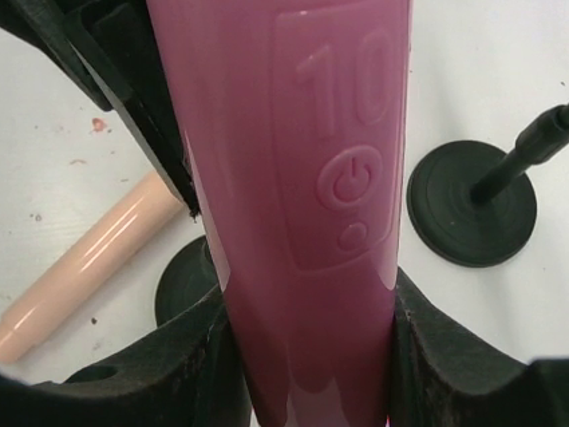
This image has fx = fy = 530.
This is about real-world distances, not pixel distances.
Distance from the spot at (251, 288) to the spot at (530, 172)? Answer in a sentence.
A straight line from the spot at (530, 172) to the spot at (251, 288) would be 42.8 cm long.

How far would I have to move to get from the spot at (390, 277) to the spot at (513, 119) in a straight line? Answer in a sentence.
The straight-line distance between the spot at (390, 277) and the spot at (513, 119) is 42.9 cm.

Order the spot at (390, 277) and the spot at (530, 172) by distance to the camera: which is closest? Answer in a sentence.
Of the spot at (390, 277) and the spot at (530, 172), the one in front from the camera's view is the spot at (390, 277).

Which is the more distant of the spot at (251, 288) and the spot at (493, 97)? Answer in a sentence.
Out of the spot at (251, 288) and the spot at (493, 97), the one further from the camera is the spot at (493, 97).

Tell me whether the spot at (426, 337) is closer to the camera than the spot at (83, 319).
Yes.

What's the range from the camera to the spot at (513, 119)? Answer in a sentence.
The z-distance from the camera to the spot at (513, 119) is 46.0 cm.

Estimate how far the spot at (83, 319) lies from the spot at (493, 97) in the physical scene. Answer in a sentence.
In the real scene, the spot at (493, 97) and the spot at (83, 319) are separated by 38.8 cm, point to point.

